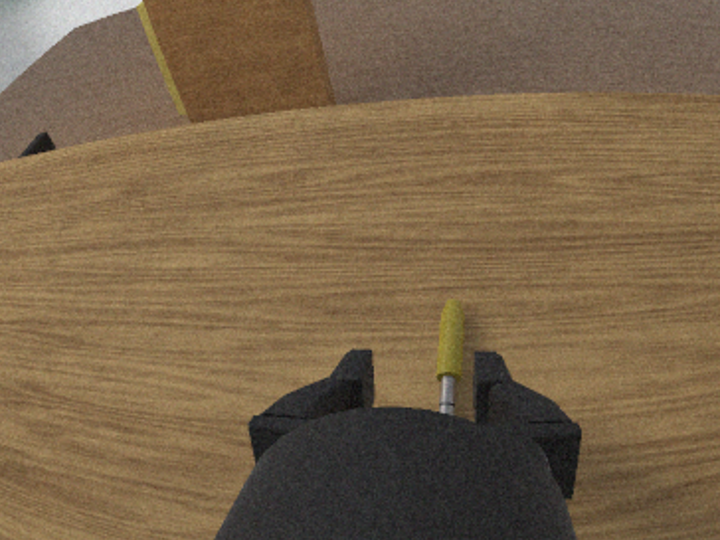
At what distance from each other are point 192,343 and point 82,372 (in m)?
0.073

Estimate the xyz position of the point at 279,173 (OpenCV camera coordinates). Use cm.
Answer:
(-5.3, -6.2, 33.2)

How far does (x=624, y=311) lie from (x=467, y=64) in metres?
2.302

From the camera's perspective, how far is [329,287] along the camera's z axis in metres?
0.257

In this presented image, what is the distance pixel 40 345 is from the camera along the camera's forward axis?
0.279 m

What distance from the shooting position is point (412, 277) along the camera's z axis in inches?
9.83

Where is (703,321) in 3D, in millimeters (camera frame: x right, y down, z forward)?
(152, 25, 193)

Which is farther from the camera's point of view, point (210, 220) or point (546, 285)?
point (210, 220)

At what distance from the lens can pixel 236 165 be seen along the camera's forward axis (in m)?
0.350

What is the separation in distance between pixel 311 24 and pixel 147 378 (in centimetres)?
156.5

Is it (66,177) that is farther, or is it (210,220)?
(66,177)

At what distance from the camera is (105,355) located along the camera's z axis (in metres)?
0.262

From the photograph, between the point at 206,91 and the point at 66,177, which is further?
the point at 206,91

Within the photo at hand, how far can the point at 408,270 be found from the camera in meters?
0.254

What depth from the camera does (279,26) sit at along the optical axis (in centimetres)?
155.8

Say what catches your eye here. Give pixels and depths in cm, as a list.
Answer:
- plug (450,355): 20.5 cm

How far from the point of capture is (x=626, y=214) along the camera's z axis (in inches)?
9.63

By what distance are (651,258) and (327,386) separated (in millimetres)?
172
